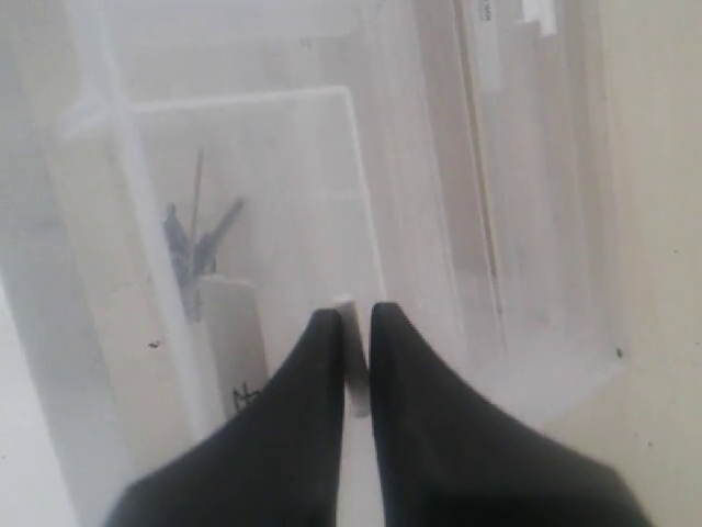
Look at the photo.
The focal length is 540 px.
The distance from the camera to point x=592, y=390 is 27.4 centimeters.
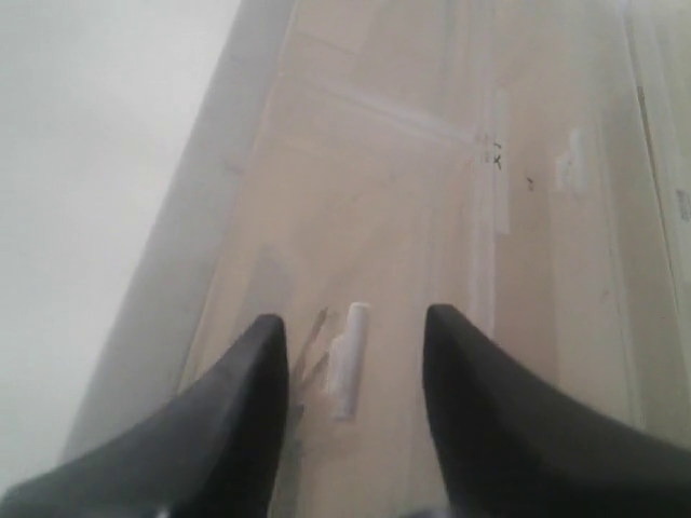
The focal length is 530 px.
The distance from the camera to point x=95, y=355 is 12.3 centimeters.
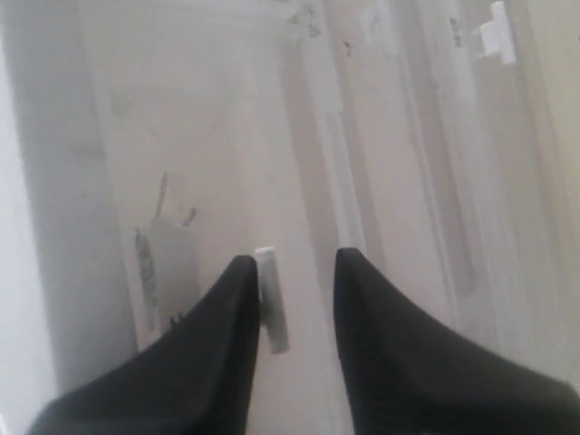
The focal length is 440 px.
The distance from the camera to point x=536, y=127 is 23.3 centimeters.
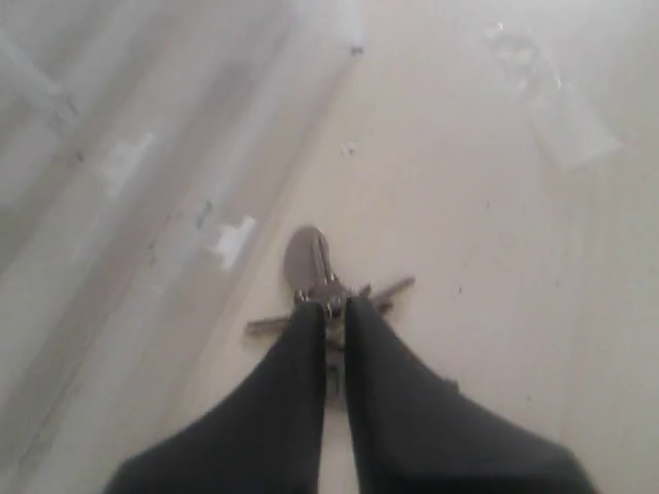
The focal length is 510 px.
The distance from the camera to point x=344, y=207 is 27.3 centimeters.
